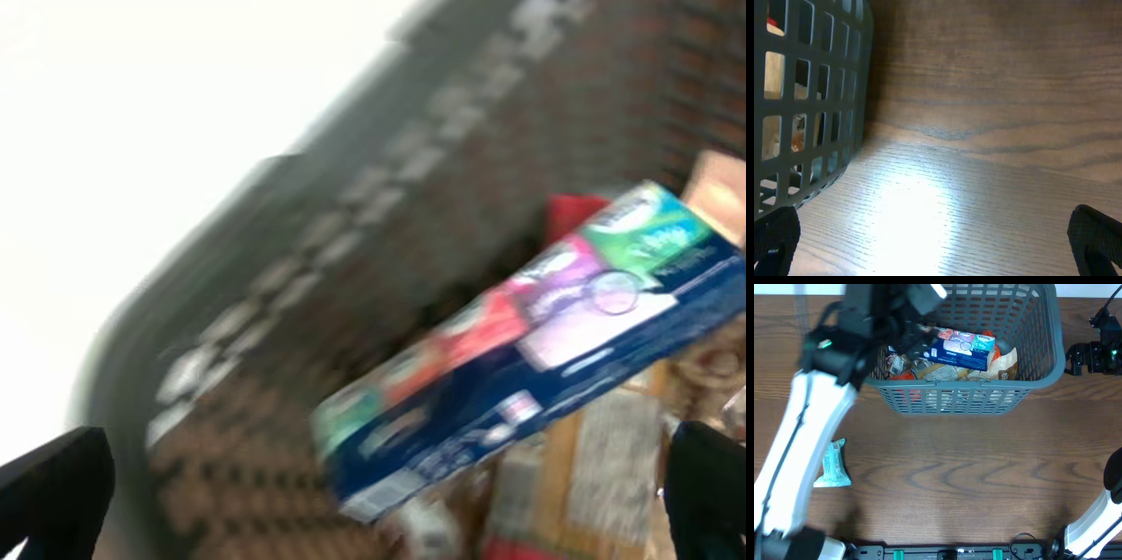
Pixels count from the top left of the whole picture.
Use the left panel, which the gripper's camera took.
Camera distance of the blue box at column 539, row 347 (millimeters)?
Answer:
298 mm
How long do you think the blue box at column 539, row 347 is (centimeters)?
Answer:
27.6 cm
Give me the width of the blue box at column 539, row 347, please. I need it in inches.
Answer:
3.4 in
